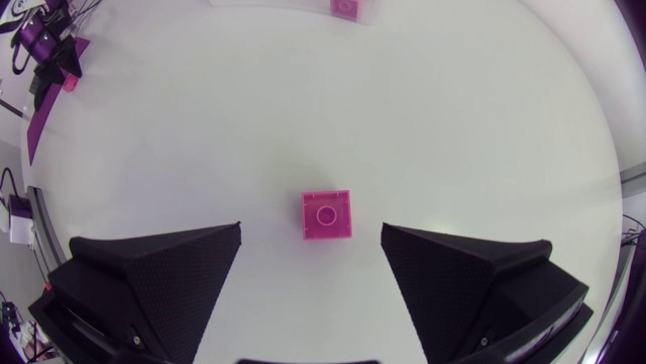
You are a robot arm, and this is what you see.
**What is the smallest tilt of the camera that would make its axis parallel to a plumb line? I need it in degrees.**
~10 degrees

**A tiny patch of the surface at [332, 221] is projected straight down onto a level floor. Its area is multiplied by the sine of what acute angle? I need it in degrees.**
~86 degrees

